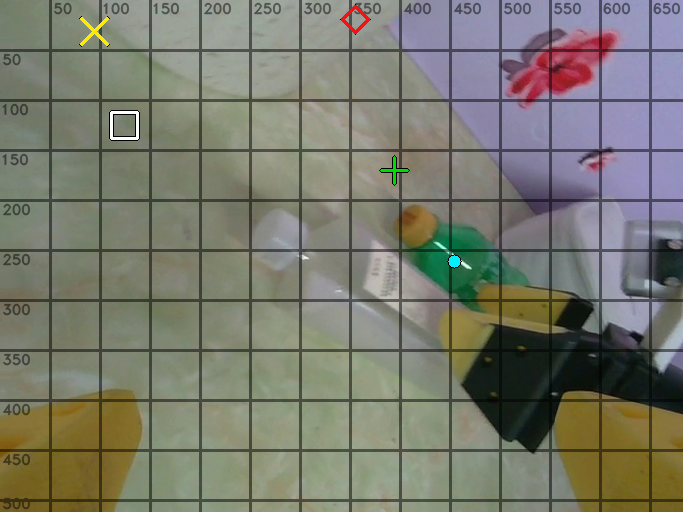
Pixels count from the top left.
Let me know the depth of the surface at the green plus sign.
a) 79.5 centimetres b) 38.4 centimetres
b
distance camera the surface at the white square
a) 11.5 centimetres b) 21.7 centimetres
b
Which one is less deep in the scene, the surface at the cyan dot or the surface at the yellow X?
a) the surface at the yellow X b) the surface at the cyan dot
a
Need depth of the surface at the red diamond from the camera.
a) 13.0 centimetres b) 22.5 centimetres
b
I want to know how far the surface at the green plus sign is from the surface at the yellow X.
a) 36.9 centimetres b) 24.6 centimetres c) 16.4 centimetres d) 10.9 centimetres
b
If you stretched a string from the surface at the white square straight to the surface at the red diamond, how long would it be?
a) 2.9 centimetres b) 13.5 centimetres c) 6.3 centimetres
b
